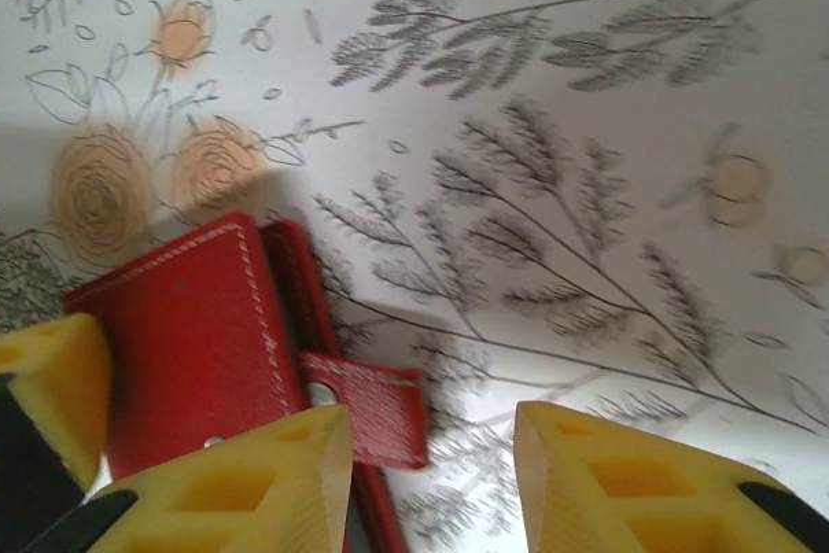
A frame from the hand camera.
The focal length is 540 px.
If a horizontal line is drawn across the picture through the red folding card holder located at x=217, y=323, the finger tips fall below it.
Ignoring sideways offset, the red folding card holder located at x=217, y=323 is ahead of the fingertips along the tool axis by 1.3 in.
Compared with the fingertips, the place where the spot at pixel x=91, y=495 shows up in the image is lower.
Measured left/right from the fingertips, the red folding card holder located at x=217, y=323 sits 1.9 in left.
